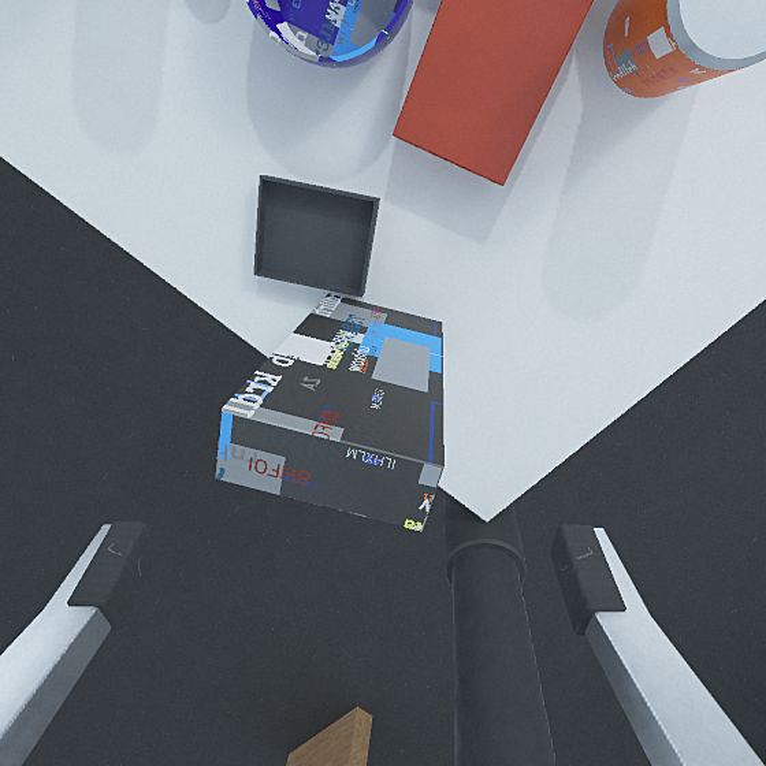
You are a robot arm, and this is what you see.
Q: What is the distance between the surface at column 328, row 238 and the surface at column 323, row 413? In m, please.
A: 0.219
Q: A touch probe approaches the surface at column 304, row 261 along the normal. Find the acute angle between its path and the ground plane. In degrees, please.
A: 90
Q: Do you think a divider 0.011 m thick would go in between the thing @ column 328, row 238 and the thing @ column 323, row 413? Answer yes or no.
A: No
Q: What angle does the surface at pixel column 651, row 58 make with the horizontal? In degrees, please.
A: 90
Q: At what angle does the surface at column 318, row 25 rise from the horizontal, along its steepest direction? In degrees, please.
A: 0
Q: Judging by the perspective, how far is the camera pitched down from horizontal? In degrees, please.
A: 65
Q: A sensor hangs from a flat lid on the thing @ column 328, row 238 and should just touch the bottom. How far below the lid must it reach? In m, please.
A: 0.014
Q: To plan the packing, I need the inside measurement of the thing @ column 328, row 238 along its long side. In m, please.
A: 0.092
